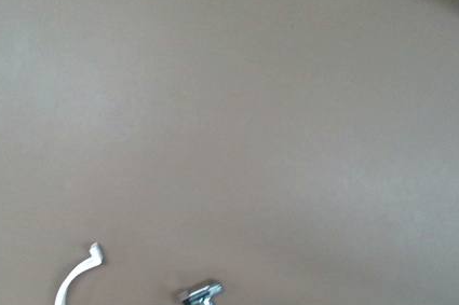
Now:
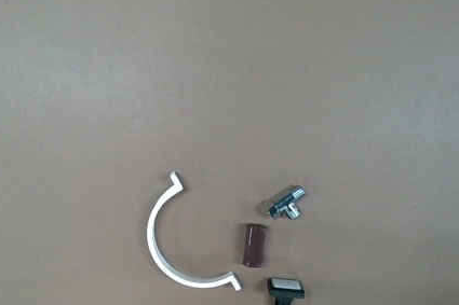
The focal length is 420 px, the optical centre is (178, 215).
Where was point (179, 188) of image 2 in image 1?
[99, 261]
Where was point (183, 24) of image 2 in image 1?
[133, 100]
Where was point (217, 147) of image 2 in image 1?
[145, 227]
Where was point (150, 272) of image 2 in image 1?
out of view
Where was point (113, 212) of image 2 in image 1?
[26, 271]
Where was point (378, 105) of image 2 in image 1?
[307, 219]
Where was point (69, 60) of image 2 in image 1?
[10, 109]
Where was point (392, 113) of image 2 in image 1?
[319, 229]
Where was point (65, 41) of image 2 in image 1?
[9, 88]
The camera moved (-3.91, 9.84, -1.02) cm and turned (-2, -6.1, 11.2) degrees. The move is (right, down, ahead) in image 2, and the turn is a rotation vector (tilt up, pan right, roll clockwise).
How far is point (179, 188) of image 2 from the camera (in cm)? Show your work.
Match in image 1: (99, 261)
Lens distortion: small
Without the rotation = (99, 261) rotated by (2, 6.1, -11.2) degrees = (153, 256)
Parallax in y = 256 - 188 = 68 px
Pixels from centre = 256 - 215 = 41 px
Depth = (focal length · move down - pixels from centre · move ahead) / parallax = (420 · 9.84 - 41 · (-1.02)) / 68 = (4132.8 - (-41.82)) / 68 = 4174.62 / 68 = 61.4 cm
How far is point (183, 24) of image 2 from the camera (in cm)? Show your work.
Match in image 1: (133, 100)
Lens distortion: small
Without the rotation = (133, 100) rotated by (2, 6.1, -11.2) degrees = (154, 92)
Parallax in y = 92 - 24 = 68 px
Pixels from centre = 92 - 215 = -123 px
Depth = (focal length · move down - pixels from centre · move ahead) / parallax = (420 · 9.84 - (-123) · (-1.02)) / 68 = (4132.8 - 125.46) / 68 = 4007.34 / 68 = 58.9 cm
